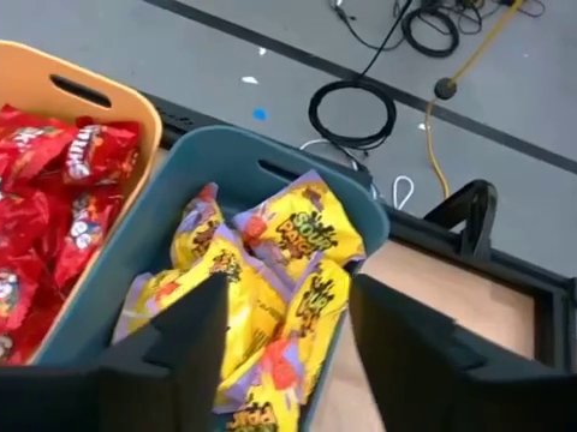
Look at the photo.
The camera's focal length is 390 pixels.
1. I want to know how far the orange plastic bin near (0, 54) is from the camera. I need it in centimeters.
23.9 cm
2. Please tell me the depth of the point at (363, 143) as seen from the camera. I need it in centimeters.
143.8 cm
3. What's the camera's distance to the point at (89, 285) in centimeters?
19.1 cm
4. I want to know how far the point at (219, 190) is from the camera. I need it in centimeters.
28.7 cm
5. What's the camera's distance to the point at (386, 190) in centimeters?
146.1 cm
